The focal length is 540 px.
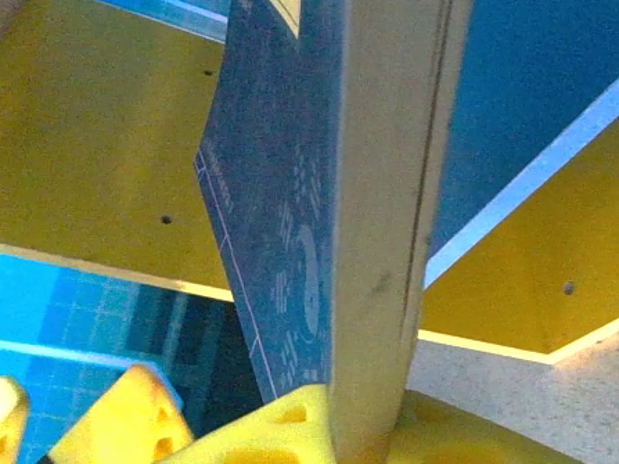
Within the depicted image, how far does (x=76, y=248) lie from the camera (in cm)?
29.2

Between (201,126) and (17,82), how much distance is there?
0.364 feet

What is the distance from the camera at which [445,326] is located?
13.36 inches

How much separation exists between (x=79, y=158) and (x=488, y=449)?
0.305 m

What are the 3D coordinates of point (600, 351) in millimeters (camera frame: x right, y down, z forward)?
(182, 75, 325)

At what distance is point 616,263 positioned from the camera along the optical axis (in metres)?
0.314

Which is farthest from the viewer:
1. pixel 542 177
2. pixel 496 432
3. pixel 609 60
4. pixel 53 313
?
pixel 53 313

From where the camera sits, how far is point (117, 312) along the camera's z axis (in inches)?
31.40

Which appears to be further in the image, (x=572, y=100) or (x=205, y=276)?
(x=205, y=276)

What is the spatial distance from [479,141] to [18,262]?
719 mm

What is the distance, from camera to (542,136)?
0.650ft

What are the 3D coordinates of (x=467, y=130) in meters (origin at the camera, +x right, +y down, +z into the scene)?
(0.076, -0.049, 0.255)

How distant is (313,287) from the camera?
10.3 cm

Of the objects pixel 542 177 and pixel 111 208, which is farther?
pixel 111 208

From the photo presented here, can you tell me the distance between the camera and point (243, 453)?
0.236 ft

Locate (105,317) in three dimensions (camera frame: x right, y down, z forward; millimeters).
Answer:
(-286, 121, 792)

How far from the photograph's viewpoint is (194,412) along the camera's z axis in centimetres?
80.1

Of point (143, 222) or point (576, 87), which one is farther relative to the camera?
point (143, 222)

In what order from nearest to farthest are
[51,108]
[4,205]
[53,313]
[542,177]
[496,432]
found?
[496,432], [542,177], [4,205], [51,108], [53,313]

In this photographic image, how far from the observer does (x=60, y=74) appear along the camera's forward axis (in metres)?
0.353

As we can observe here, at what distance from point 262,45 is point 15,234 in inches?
8.05

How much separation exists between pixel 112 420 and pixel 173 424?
2.3 centimetres

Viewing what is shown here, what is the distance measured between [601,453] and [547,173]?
7.91 inches
